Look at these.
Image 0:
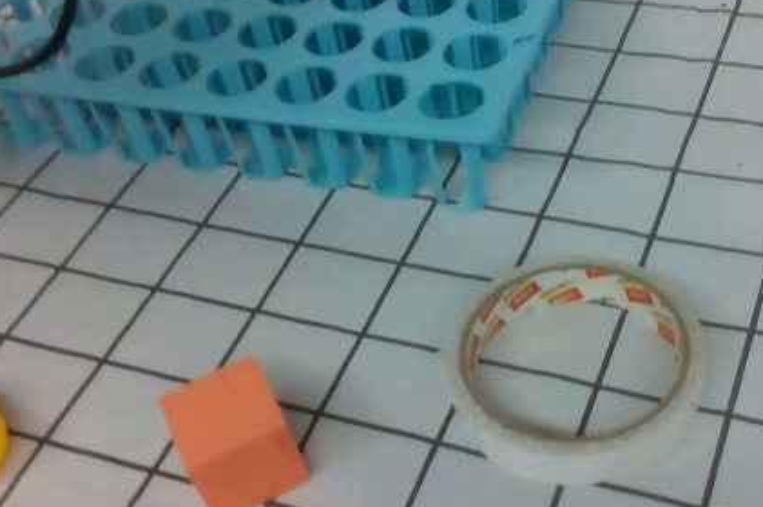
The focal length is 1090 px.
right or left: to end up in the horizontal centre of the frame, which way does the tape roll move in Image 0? left
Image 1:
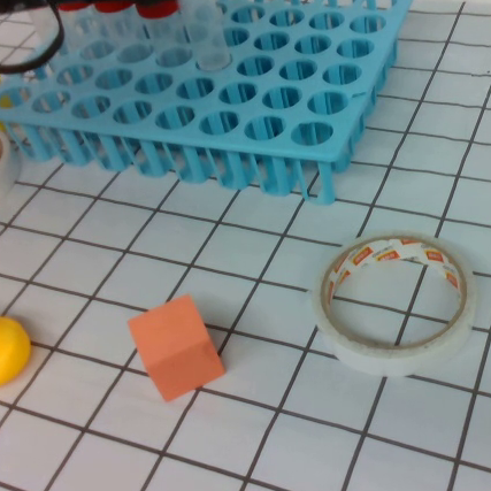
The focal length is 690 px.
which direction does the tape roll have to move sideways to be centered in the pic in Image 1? left
